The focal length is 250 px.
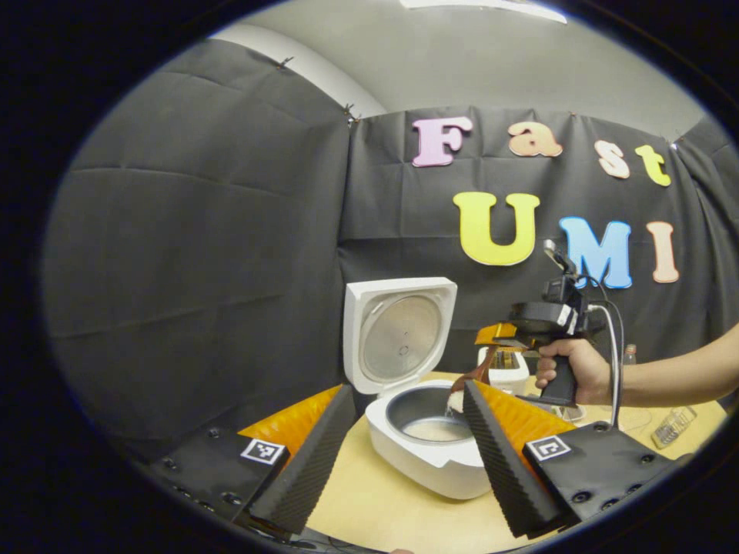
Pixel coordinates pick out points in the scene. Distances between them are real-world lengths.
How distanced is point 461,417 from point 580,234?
0.880 m

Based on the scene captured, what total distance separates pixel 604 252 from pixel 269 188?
1.316 m

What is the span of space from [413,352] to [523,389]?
0.323 m

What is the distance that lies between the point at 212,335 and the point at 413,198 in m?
0.967

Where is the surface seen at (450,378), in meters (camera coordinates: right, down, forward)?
(0.302, 0.450, 0.835)

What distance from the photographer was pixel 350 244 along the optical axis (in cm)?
109.8

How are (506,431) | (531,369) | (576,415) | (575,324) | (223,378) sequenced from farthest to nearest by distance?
(531,369), (223,378), (576,415), (575,324), (506,431)

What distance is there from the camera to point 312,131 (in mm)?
915

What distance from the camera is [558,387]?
0.188m

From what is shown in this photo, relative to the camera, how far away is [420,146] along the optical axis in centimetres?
100.7

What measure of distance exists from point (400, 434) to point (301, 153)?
1.094m

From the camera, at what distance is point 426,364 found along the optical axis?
54.3 cm

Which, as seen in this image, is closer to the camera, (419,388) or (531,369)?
(419,388)

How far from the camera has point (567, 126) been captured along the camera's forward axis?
2.164 ft

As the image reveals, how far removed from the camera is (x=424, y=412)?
50.7cm

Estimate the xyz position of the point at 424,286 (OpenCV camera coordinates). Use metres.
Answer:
(0.099, 0.020, 0.434)

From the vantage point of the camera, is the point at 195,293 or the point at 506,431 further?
the point at 195,293

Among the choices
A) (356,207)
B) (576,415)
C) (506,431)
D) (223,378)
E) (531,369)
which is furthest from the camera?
(356,207)

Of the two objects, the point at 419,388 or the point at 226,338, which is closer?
the point at 419,388

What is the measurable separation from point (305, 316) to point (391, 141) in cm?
101.8

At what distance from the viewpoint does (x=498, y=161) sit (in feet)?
2.812

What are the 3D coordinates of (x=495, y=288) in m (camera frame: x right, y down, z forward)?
(0.489, 0.052, 0.868)

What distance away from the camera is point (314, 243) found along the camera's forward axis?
0.973m
